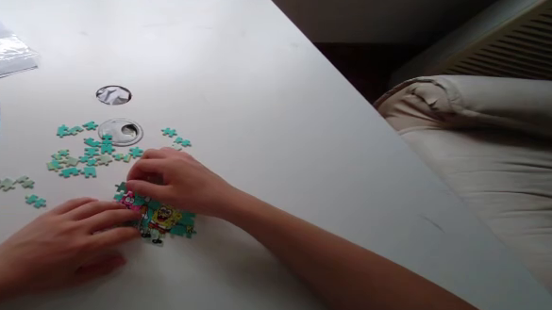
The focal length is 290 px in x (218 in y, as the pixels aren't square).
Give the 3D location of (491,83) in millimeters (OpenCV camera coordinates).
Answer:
(641, -329, 1459)

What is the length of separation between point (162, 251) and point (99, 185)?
128 mm

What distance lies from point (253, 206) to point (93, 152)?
221 millimetres

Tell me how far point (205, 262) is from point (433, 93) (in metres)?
1.332

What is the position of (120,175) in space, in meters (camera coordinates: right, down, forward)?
(-0.186, 0.039, 0.357)

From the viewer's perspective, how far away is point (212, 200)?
317 mm

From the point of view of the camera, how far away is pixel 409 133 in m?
1.508

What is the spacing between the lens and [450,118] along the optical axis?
147.1 cm

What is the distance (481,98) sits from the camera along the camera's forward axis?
56.21 inches

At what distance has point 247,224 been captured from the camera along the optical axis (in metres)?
0.332

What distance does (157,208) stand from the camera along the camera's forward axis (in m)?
0.355

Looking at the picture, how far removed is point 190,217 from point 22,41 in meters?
0.521

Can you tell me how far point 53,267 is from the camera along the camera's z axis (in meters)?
0.219

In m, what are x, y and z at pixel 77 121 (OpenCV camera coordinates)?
(-0.271, -0.066, 0.371)

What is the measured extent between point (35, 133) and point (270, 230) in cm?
33.8

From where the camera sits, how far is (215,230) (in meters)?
0.378

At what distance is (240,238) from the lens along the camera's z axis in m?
0.386
